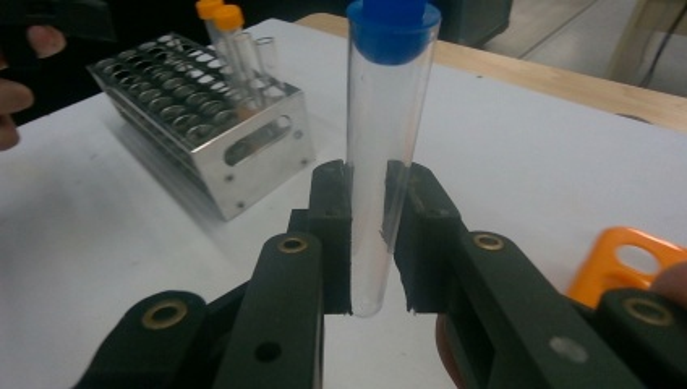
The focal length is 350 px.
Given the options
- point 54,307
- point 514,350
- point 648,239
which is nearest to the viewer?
point 514,350

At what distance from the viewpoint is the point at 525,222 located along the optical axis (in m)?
0.256

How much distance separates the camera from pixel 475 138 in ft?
1.081

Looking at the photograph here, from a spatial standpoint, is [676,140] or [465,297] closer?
[465,297]

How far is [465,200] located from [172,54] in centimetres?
32.6

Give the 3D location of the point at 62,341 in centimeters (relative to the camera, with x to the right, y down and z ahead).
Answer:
(-18.6, 9.7, 23.2)

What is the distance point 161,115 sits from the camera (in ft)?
0.921

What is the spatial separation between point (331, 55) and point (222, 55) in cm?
22.0

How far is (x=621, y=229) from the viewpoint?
0.616 feet

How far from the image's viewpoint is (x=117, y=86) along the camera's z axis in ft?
1.089

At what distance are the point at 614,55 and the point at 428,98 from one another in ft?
4.326

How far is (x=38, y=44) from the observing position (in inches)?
8.81

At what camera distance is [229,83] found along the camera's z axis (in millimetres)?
302

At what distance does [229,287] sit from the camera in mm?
247

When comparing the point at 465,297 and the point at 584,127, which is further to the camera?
the point at 584,127

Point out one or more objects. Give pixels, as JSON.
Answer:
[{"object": "blue cap", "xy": [392, 36]}]

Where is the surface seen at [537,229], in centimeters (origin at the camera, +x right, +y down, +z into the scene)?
(14.0, 2.4, 25.1)

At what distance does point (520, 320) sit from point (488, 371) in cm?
1.7
